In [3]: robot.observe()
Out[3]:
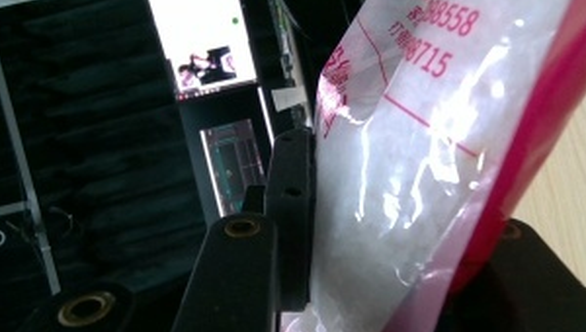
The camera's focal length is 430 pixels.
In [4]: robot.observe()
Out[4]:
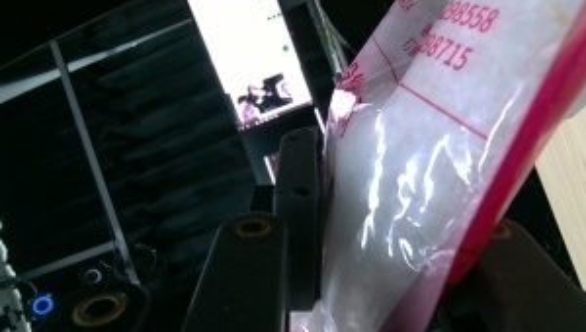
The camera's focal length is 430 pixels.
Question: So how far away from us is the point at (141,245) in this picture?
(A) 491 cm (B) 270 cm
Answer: (B)

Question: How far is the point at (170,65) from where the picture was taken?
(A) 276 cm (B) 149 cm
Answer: (A)

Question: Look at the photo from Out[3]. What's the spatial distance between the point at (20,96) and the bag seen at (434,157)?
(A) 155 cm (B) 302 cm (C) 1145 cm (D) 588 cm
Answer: (B)

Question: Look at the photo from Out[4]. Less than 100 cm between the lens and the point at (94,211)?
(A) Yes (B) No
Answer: (B)

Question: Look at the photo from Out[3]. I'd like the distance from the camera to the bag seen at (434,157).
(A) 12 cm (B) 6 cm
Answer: (B)

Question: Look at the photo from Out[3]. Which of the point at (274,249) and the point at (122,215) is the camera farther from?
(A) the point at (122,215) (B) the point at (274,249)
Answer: (A)

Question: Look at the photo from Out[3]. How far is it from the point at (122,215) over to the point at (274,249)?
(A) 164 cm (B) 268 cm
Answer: (B)

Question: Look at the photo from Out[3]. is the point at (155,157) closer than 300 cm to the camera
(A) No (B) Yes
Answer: (B)

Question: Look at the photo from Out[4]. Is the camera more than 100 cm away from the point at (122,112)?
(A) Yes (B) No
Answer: (A)

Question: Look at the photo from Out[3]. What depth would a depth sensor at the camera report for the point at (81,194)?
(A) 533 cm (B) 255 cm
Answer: (B)

